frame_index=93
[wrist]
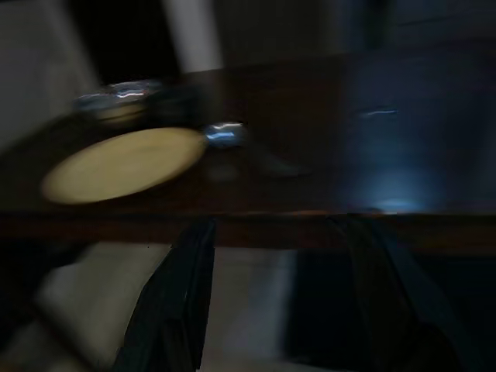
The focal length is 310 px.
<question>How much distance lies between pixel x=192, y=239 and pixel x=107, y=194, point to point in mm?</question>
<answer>343</answer>
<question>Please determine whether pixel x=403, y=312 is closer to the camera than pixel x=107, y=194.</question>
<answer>yep</answer>
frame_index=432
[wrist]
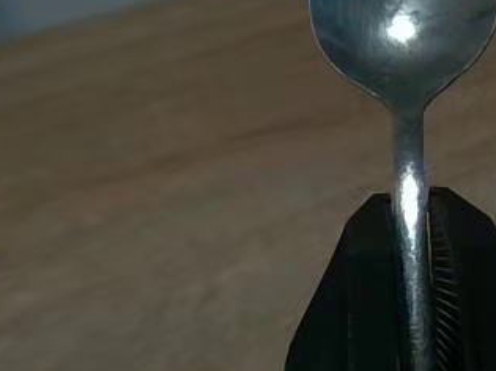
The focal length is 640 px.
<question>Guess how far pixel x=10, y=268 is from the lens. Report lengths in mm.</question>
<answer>341</answer>
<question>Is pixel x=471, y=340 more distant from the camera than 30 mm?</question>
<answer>yep</answer>
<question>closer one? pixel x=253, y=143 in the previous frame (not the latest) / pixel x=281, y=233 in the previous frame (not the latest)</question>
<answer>pixel x=281, y=233 in the previous frame (not the latest)</answer>
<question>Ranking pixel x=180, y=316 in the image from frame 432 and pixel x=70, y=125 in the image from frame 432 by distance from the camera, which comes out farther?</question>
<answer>pixel x=70, y=125 in the image from frame 432</answer>
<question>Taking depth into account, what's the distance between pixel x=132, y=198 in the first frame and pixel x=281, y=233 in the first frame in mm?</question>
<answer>197</answer>
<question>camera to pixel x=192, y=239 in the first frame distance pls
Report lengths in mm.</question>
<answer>87</answer>
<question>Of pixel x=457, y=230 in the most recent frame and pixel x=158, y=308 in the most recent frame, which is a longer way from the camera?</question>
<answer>pixel x=158, y=308 in the most recent frame</answer>
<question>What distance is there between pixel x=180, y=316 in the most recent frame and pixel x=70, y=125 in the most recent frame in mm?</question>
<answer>237</answer>
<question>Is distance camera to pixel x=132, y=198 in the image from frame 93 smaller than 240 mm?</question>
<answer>nope</answer>
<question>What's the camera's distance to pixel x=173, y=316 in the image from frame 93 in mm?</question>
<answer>65</answer>
